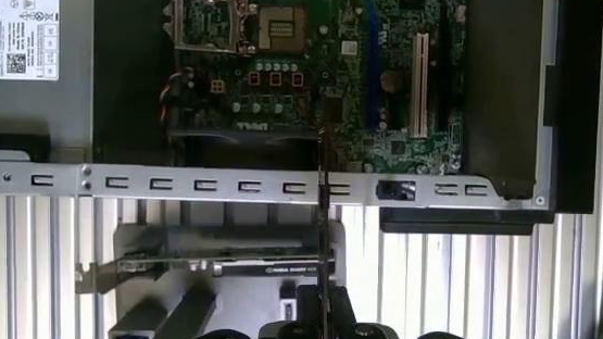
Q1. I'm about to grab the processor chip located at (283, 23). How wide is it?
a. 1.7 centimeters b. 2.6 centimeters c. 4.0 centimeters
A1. c

